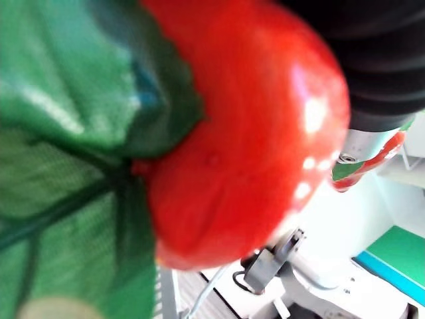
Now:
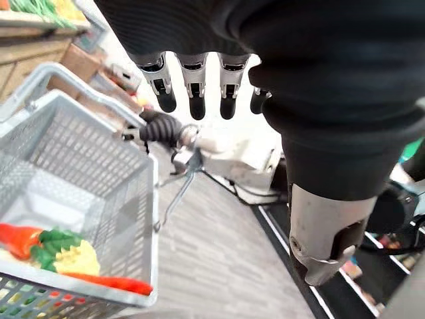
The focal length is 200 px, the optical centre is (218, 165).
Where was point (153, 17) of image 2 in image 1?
moved
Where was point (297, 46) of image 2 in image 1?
on the gripper
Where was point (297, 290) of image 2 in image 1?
out of view
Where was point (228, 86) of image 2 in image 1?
moved
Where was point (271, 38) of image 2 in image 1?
on the gripper
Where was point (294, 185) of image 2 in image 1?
on the gripper
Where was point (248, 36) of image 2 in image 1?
on the gripper
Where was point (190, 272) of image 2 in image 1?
out of view
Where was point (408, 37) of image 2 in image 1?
on the gripper
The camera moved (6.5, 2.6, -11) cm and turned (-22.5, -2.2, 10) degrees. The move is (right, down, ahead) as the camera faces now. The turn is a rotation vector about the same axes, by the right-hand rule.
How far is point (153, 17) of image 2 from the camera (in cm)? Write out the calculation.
Same point in image 1: it moved, so can't triangulate
Depth: about 6.9 cm
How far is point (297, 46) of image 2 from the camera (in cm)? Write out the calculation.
Same point in image 1: it moves with the camera, so can't triangulate
Depth: about 5.0 cm
